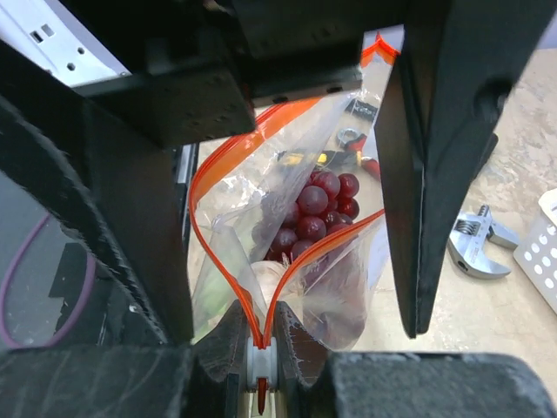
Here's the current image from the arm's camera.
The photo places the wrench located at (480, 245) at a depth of 38.1 centimetres.
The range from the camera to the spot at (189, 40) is 9.1 centimetres.
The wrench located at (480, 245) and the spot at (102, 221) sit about 37.9 centimetres from each other.
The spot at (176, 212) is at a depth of 13.8 centimetres.
